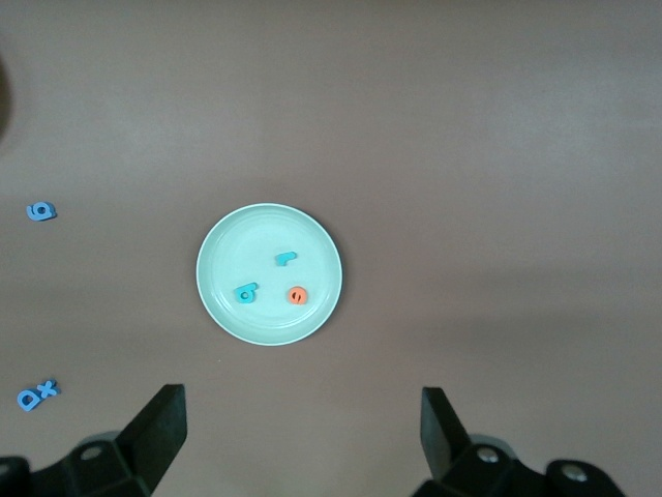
Question: How far does the TCP still need to travel forward to reach the level of the blue plate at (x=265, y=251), in cm? Leave out the unit.
Answer: 40.2

Question: To center the blue plate on the gripper's axis, what sideways and vertical motion is required, in cm?
Answer: left by 8.1, then up by 1.2

